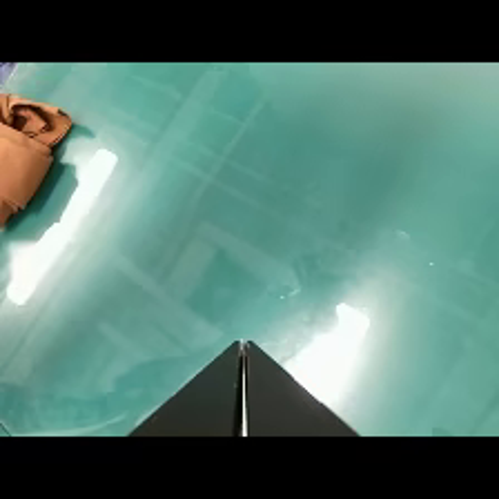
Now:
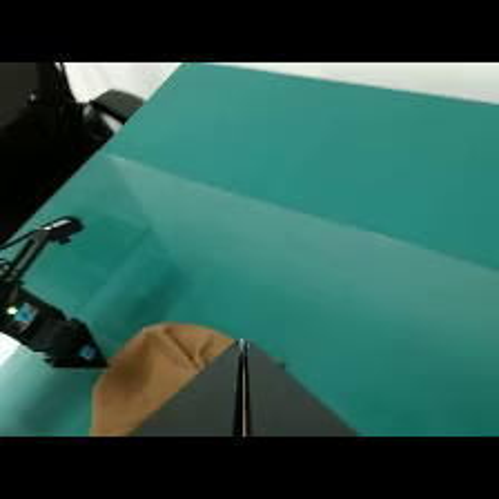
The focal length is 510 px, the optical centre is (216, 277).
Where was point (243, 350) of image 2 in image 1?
on the gripper
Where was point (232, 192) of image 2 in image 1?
out of view
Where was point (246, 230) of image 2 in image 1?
out of view
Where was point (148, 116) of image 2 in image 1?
out of view
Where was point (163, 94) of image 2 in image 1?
out of view
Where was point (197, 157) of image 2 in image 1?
out of view
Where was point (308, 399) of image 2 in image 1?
on the gripper
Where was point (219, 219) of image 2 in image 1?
out of view
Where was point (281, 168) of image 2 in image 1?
out of view
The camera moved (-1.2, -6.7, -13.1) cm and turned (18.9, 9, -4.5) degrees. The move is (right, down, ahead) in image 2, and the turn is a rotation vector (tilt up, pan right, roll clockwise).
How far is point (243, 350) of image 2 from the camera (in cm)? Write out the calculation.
In image 1: it moves with the camera, so can't triangulate
Depth ≈ 15.9 cm
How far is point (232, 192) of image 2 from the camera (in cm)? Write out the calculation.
In image 1: out of view, so can't triangulate
Depth ≈ 84.9 cm
